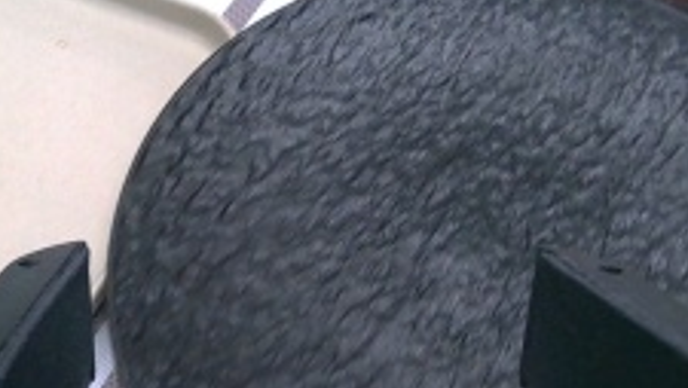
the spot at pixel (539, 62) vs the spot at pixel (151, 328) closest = the spot at pixel (151, 328)
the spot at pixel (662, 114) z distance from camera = 22.1cm
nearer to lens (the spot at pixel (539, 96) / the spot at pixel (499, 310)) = the spot at pixel (499, 310)
